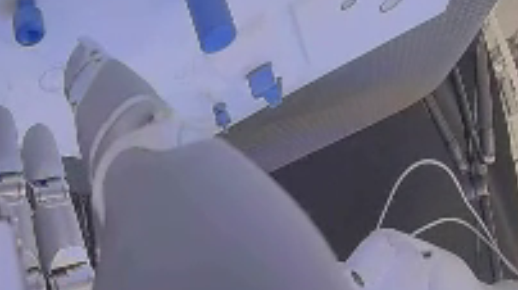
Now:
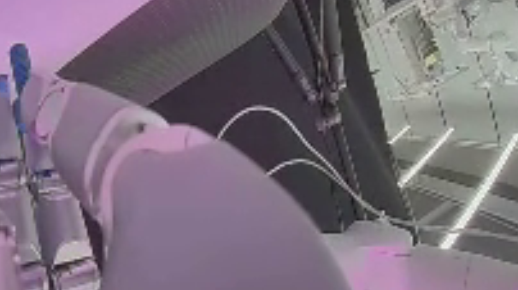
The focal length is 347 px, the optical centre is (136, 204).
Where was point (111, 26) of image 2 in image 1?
[343, 65]
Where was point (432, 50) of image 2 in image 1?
out of view
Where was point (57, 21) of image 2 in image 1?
[326, 50]
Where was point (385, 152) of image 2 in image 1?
out of view
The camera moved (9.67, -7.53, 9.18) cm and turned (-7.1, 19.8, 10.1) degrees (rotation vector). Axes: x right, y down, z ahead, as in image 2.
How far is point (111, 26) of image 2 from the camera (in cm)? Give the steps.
Same point in image 1: (343, 65)
Lens distortion: too large to triangulate
Depth ≈ 26.8 cm
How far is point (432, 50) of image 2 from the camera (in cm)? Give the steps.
Same point in image 1: out of view, so can't triangulate
Depth ≈ 238.0 cm
